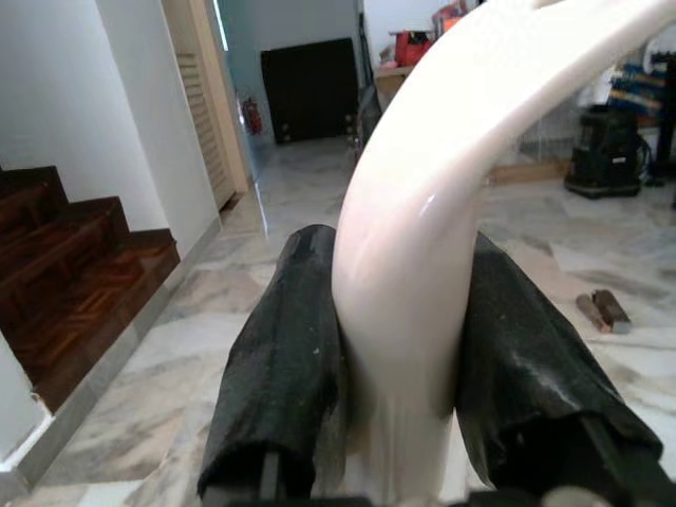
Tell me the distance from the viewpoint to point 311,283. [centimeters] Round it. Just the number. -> 7
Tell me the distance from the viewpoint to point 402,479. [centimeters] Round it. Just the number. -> 8
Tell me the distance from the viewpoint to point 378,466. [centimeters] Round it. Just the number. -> 7
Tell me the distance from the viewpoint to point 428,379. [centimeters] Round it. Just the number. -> 6
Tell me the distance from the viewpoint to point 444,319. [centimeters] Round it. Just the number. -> 6
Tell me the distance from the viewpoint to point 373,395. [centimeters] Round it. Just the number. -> 7
